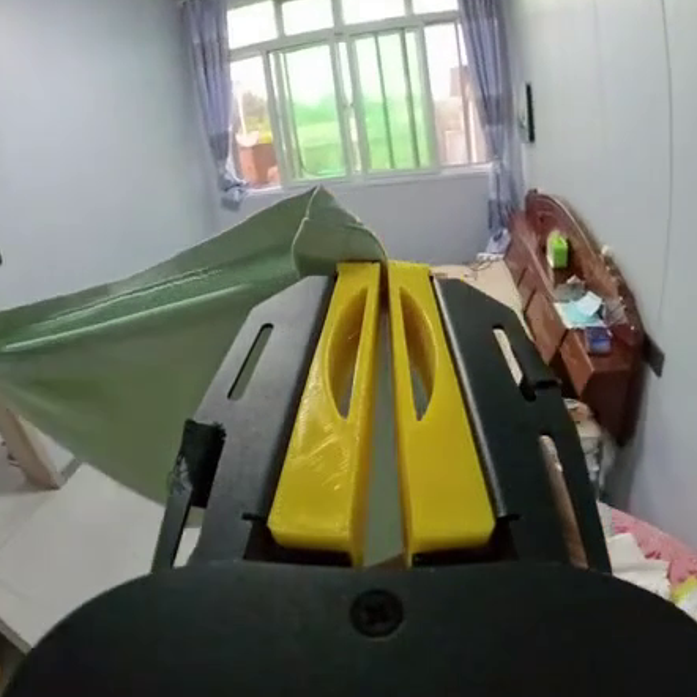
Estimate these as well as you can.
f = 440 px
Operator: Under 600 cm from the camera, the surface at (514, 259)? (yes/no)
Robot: yes
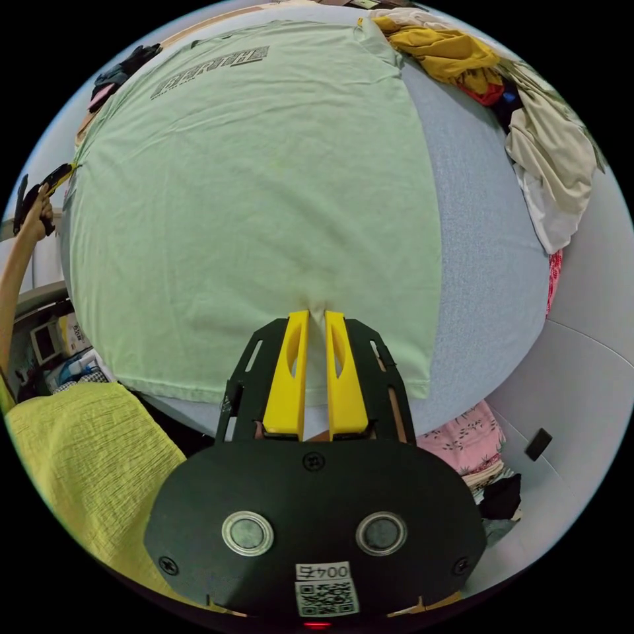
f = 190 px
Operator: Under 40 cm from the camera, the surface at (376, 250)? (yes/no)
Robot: yes
